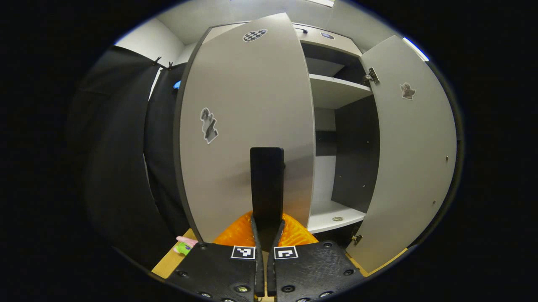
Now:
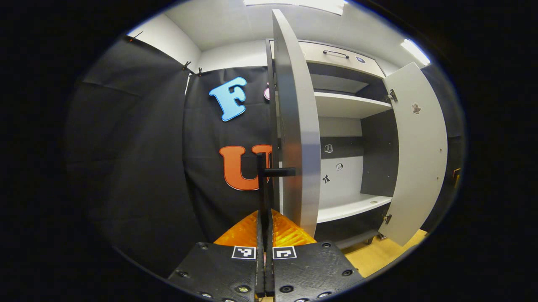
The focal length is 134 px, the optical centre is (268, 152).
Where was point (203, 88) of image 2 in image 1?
[169, 81]
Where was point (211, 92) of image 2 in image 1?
[175, 85]
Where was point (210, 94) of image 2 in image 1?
[174, 87]
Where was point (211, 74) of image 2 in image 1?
[179, 67]
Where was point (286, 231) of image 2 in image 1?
on the gripper
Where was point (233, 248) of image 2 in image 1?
on the gripper
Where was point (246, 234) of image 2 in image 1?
on the gripper
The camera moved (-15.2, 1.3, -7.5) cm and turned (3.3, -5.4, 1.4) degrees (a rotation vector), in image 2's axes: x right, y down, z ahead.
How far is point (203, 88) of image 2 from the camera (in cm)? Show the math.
In image 1: (169, 81)
Lens distortion: too large to triangulate
Depth by eye: about 72.0 cm
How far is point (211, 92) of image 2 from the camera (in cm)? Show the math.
In image 1: (175, 85)
Lens distortion: too large to triangulate
Depth by eye: about 71.4 cm
